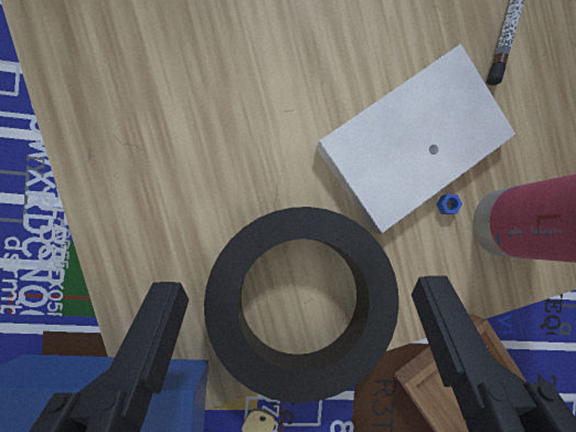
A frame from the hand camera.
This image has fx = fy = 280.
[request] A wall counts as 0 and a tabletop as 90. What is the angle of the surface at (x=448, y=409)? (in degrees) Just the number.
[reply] 90
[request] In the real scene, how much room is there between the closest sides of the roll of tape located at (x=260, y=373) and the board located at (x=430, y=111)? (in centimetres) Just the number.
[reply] 0.9
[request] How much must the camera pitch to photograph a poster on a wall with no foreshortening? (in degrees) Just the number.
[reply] 84
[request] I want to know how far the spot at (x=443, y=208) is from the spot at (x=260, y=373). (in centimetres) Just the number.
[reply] 15.6
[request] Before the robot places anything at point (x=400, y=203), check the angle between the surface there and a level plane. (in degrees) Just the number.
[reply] 0
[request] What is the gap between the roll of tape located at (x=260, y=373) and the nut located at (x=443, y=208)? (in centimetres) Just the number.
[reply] 5.6
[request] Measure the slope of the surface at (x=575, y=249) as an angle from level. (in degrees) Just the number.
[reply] 90
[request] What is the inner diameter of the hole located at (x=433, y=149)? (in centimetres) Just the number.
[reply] 0.7
